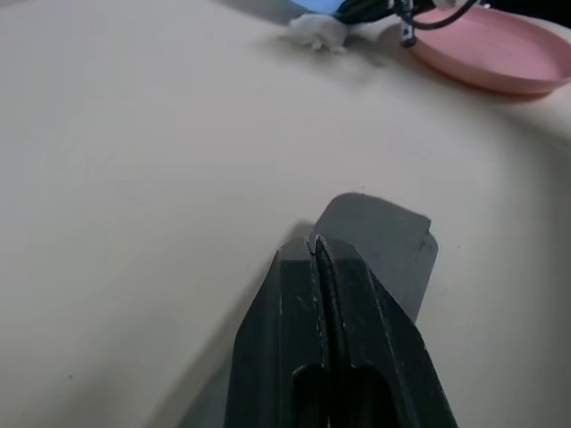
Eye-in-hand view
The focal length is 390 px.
Q1. What distance is there between pixel 377,59 and pixel 191,354 (cm)?
A1. 33.1

Q2. Quick one: pixel 168,394 or pixel 392,346, which is farther out from the camera?
A2. pixel 168,394

Q3. what depth is pixel 314,65 at
I need it in cm.
A3. 35.4

Q4. Pixel 139,415 closer than 10 cm to the lens? Reply YES or NO.
A4. NO

Q5. Depth ordering question: pixel 377,59 in front of pixel 191,354 relative to the camera? Reply YES or NO.
A5. NO

Q6. What's the depth to pixel 487,76 (cm)?
A6. 34.8

Q7. How far is pixel 168,394 from pixel 139,415 (cm)?
A7. 1.2

